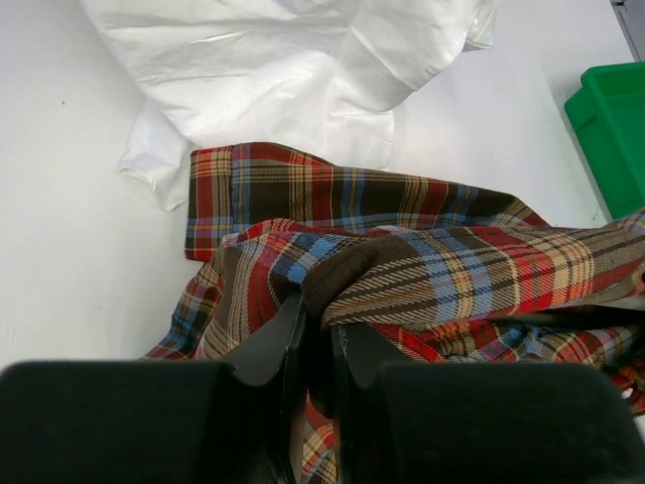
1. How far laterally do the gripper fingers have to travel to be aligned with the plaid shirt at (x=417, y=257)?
right by 1.2 inches
